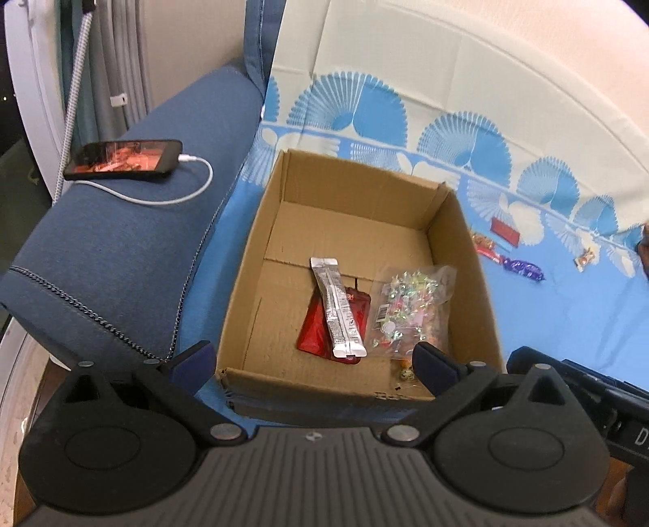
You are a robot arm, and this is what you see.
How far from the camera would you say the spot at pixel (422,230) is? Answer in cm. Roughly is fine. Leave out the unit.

52

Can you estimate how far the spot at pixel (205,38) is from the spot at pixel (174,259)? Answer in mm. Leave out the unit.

793

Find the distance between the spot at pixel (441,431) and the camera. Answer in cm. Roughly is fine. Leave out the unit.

6

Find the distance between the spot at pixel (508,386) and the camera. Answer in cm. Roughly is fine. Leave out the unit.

8

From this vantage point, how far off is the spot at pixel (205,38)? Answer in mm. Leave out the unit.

673

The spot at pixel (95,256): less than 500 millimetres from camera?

yes

